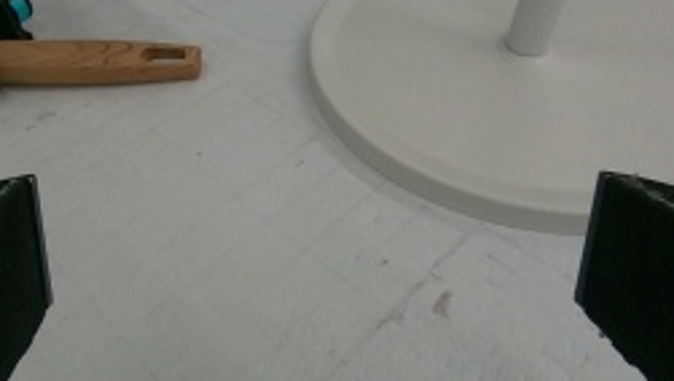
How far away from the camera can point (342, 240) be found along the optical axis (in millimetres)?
225

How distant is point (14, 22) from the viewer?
27.8 centimetres

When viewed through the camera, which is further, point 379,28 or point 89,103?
point 379,28

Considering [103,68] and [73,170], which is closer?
[73,170]

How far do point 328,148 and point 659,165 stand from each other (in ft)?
0.42

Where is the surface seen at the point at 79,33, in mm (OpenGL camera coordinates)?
(-146, 89, -312)

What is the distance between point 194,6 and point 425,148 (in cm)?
17.4

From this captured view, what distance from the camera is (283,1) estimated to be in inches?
13.31

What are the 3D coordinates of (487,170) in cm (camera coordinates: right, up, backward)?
(5.7, 0.8, -23.7)

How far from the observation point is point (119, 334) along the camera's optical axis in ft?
0.63

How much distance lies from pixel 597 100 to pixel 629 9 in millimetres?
81

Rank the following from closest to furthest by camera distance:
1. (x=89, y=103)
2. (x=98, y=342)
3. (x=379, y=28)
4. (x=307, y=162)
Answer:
(x=98, y=342)
(x=307, y=162)
(x=89, y=103)
(x=379, y=28)

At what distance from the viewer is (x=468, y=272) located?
21.8 centimetres

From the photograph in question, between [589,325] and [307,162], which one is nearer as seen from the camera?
[589,325]

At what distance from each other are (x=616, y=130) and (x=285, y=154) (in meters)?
0.14

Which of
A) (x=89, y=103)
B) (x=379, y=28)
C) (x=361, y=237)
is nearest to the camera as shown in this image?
(x=361, y=237)

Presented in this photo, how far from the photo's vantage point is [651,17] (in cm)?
31.2

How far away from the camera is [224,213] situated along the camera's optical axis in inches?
9.07

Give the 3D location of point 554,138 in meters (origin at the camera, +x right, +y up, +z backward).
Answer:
(0.087, 0.021, -0.251)

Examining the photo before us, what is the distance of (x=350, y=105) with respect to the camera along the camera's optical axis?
0.26m

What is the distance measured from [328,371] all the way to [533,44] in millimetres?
182

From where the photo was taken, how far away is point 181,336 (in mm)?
194

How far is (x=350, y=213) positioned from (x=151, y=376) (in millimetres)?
96
